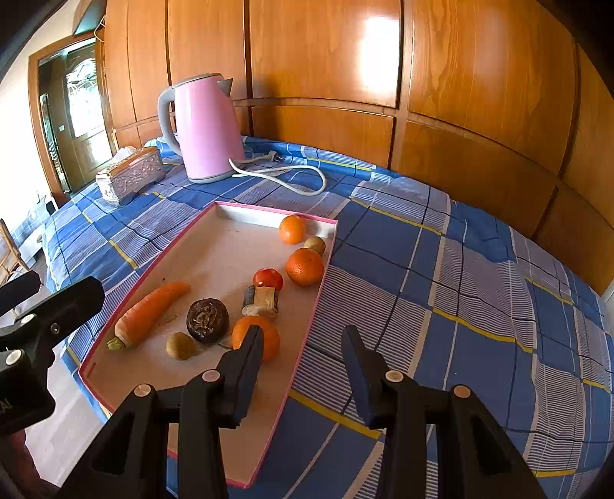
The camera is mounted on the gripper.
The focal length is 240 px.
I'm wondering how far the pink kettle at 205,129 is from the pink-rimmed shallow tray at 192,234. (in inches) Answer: 10.1
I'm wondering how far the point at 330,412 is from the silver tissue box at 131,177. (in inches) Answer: 24.1
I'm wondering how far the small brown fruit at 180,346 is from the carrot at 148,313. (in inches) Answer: 2.2
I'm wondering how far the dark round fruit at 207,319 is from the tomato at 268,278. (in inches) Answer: 2.8
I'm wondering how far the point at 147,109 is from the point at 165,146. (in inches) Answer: 10.1
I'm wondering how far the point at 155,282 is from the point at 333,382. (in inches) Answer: 8.7
